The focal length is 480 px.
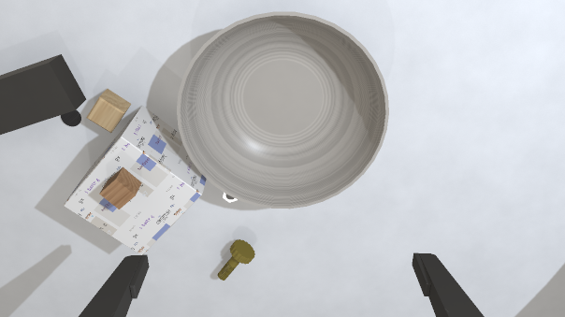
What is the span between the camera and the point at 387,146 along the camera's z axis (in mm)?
506

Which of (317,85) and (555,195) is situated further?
(555,195)

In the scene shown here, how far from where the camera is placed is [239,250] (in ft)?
1.769

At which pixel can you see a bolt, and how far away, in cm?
[239,255], 53.6 cm

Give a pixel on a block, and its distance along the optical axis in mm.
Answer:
(108, 110), 456 mm

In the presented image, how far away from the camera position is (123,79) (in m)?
0.470

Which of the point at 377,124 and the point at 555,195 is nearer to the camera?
the point at 377,124

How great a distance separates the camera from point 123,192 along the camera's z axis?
415 millimetres

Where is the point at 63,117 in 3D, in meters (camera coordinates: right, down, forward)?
(-0.220, -0.041, 0.485)

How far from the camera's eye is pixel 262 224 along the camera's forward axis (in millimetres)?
550

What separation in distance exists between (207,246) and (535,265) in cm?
39.9

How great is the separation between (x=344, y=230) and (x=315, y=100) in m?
0.166

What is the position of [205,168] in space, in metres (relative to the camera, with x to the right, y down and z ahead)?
(-0.073, 0.010, 0.455)

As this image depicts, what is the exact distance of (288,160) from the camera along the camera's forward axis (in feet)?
1.625

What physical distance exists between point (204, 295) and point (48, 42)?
337 mm

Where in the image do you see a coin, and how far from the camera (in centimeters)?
(71, 118), 48.5 centimeters

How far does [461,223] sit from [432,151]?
0.340 feet

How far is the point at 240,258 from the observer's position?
53.6 centimetres

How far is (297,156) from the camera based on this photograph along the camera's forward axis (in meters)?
0.495

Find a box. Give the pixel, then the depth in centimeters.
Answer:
(157,190), 44.0 centimeters

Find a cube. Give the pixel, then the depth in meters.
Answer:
(121, 188), 0.413 meters

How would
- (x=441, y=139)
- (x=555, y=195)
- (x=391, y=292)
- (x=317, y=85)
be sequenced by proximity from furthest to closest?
(x=391, y=292) → (x=555, y=195) → (x=441, y=139) → (x=317, y=85)

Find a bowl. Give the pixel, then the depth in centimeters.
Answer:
(282, 109), 48.1 centimeters
